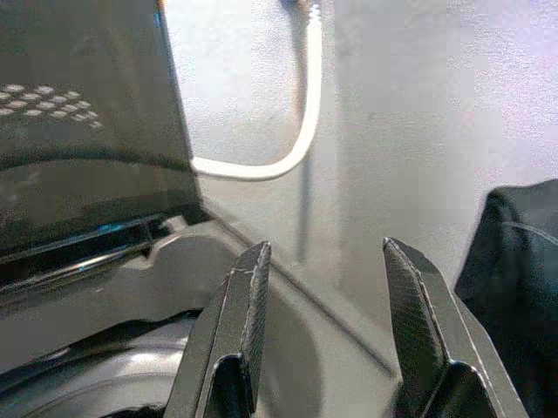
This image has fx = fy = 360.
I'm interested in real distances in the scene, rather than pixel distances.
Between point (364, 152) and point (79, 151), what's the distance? Roughly 51 centimeters.
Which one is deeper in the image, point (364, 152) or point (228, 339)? Point (364, 152).
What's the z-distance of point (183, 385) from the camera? Roughly 7 centimeters.
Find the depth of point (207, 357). Roughly 7 centimeters.
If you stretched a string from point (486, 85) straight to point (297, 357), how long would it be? Roughly 44 centimeters.
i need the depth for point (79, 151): Roughly 32 centimeters.
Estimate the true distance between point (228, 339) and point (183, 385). Roughly 1 centimeter.
